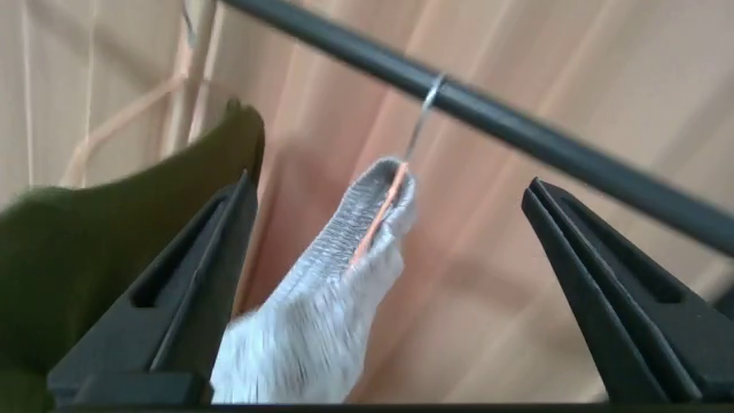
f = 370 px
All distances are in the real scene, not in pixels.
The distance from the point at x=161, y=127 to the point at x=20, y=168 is 333 mm.
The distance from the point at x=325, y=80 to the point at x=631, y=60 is 344 mm.
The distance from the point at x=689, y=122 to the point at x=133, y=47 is 696 mm.
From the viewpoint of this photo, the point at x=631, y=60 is 389 mm away.
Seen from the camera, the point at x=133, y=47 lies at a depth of 510 mm.
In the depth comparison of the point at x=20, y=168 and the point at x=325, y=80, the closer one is the point at x=325, y=80.
